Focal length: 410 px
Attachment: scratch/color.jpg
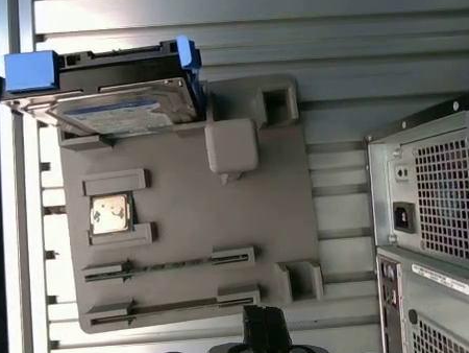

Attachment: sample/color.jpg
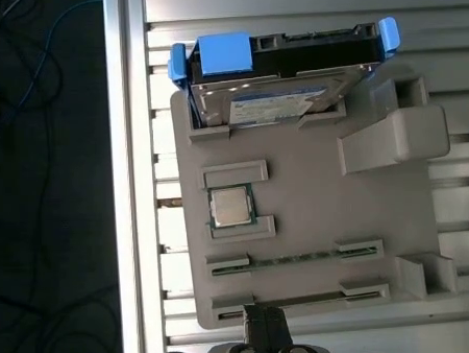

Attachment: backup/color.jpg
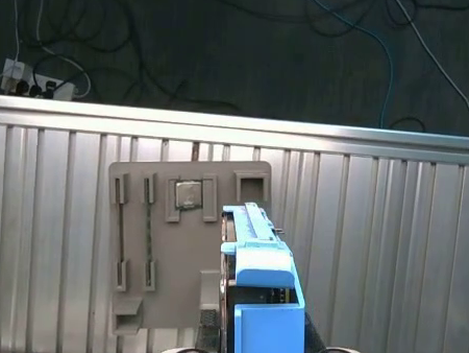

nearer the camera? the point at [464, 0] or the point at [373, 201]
Between the point at [464, 0] and the point at [373, 201], the one that comes first in depth is the point at [373, 201].

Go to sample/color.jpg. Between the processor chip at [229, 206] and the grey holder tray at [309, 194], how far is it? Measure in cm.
A straight line from the grey holder tray at [309, 194] to the processor chip at [229, 206] would be 7.0 cm long.

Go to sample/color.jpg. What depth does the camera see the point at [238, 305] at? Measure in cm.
In camera coordinates, the point at [238, 305] has a depth of 33.3 cm.

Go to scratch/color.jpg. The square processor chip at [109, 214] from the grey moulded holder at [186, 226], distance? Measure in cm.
Between the square processor chip at [109, 214] and the grey moulded holder at [186, 226], the distance is 6.6 cm.

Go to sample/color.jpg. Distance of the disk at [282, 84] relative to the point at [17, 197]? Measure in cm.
The Euclidean distance from the point at [17, 197] to the disk at [282, 84] measures 112.1 cm.

